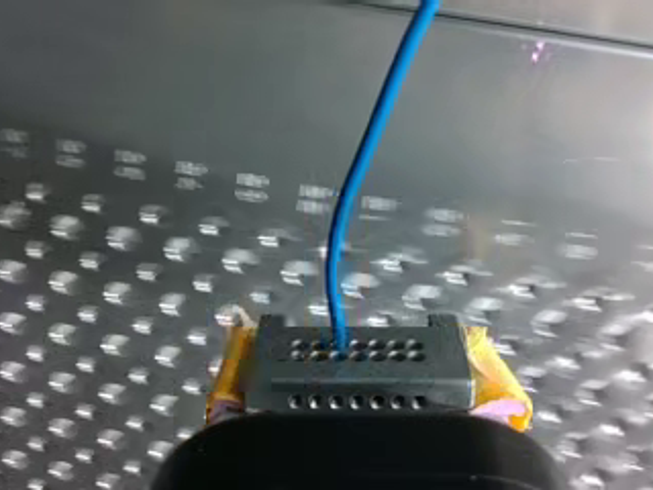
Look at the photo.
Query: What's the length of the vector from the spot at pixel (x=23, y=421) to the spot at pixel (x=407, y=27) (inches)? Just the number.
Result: 8
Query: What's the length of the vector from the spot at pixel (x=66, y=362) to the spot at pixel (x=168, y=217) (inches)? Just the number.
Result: 3
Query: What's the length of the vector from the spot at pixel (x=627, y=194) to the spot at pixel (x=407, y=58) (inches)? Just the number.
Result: 3
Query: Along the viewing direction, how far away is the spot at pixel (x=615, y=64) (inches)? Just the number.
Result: 6
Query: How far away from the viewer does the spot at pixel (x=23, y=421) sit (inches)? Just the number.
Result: 9
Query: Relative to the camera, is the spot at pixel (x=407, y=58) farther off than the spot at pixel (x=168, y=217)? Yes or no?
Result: no
